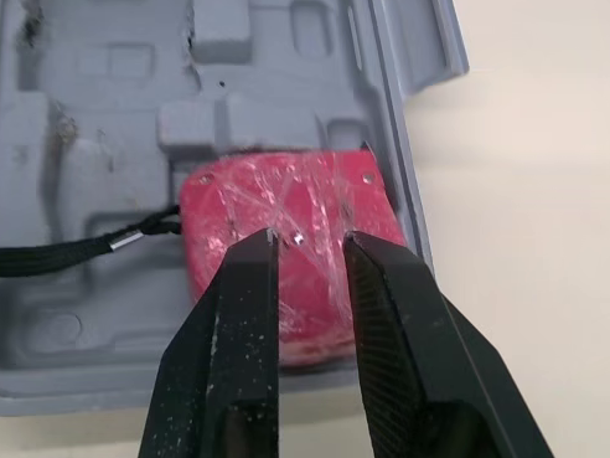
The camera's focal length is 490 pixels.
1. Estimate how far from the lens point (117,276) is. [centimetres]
13.2 cm
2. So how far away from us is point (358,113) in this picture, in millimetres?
159 mm
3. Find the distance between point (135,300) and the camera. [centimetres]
13.2 cm
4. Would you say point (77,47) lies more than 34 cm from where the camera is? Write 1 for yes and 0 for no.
0
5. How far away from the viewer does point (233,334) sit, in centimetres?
6.5 cm
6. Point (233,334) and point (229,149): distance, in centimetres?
8.4 cm
